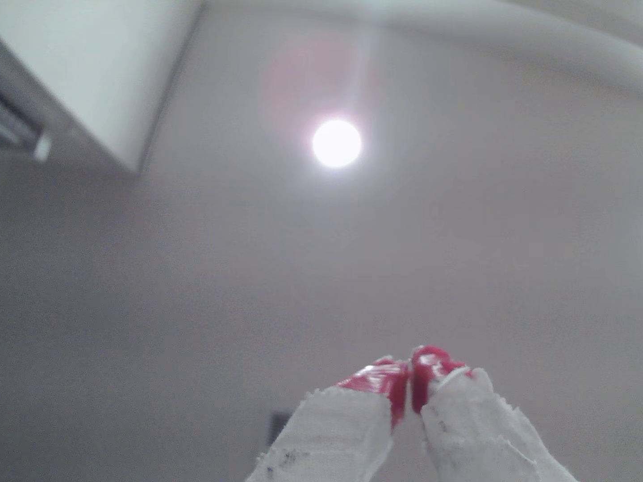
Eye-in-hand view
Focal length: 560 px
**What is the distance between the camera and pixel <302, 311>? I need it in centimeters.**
89.1 centimeters.

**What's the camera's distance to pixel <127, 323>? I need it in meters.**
0.890 meters.

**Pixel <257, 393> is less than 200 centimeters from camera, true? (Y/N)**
Y.

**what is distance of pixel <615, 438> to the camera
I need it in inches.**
32.8 inches.

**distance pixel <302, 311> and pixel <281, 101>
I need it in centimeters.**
37.0 centimeters.

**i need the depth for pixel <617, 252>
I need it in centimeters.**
90.0 centimeters.

